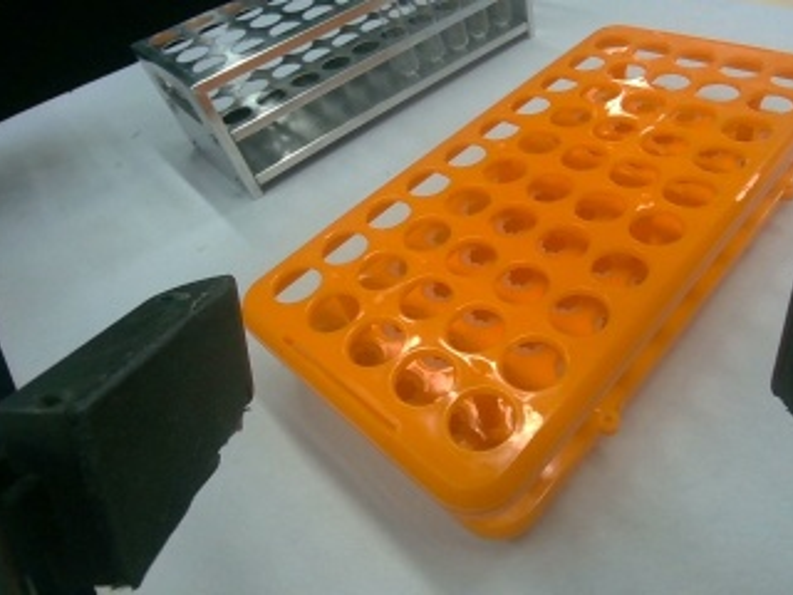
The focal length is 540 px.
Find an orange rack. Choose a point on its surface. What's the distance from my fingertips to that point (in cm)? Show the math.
Where the fingertips would meet: pixel (515, 328), depth ≈ 11.2 cm
Orange rack: pixel (556, 261), depth ≈ 17.9 cm
Forward = object depth − fingertip depth = 17.9 − 11.2 = 6.7 cm
Right of the fingertips ≈ 1.9 cm
Down from the fingertips ≈ -1.8 cm
Total distance = √(forward² + right² + down²) = √(6.7² + 1.9² + (-1.8)²) = 7.2 cm
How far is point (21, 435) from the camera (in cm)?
5.6
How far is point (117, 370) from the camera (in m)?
0.062
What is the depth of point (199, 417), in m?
0.076
